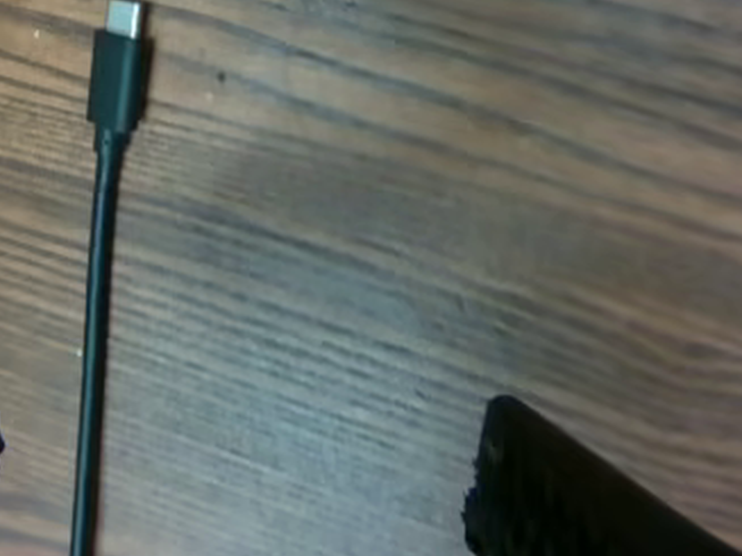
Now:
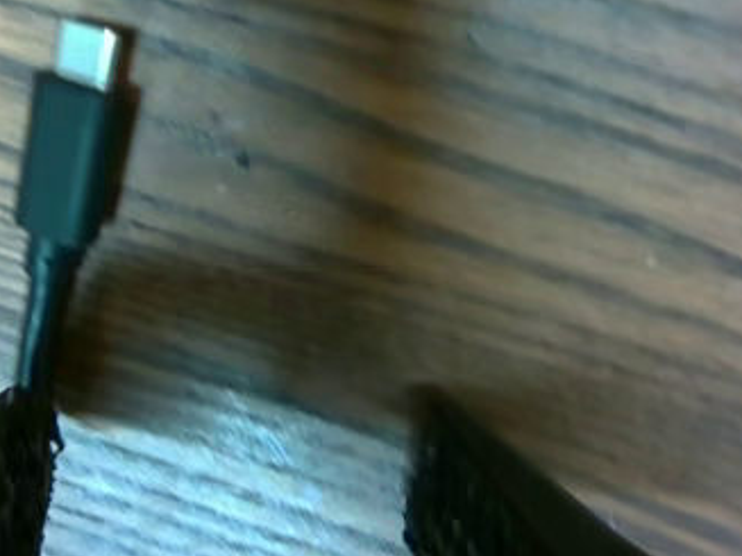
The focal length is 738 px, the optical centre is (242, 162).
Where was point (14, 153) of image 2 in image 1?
[86, 81]
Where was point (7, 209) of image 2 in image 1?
[83, 116]
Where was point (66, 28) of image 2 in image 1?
[111, 3]
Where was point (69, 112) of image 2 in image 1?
[115, 52]
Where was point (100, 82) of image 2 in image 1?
[133, 34]
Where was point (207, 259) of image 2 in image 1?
[203, 141]
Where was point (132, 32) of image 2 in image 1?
[150, 4]
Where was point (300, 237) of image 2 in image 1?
[258, 122]
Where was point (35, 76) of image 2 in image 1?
[94, 32]
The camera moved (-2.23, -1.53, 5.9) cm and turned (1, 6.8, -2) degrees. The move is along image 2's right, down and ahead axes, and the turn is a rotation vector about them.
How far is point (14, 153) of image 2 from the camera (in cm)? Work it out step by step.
In image 1: (86, 81)
Lens distortion: small
Without the rotation = (86, 81) rotated by (-1, -6.8, 2) degrees = (-5, 84)
Shift in y = 84 - 153 = -69 px
Pixels from centre = 84 - 162 = -78 px
Depth = (focal length × move down - pixels from centre × move ahead) / shift = (738 × (-1.53) - (-78) × 5.9) / (-69) = (-1129.14 - (-460.2)) / (-69) = -668.94 / (-69) = 9.7 cm
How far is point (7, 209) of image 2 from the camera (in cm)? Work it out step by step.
In image 1: (83, 116)
Lens distortion: small
Without the rotation = (83, 116) rotated by (-1, -6.8, 2) degrees = (-10, 120)
Shift in y = 120 - 209 = -89 px
Pixels from centre = 120 - 162 = -42 px
Depth = (focal length × move down - pixels from centre × move ahead) / shift = (738 × (-1.53) - (-42) × 5.9) / (-89) = (-1129.14 - (-247.8)) / (-89) = -881.34 / (-89) = 9.9 cm
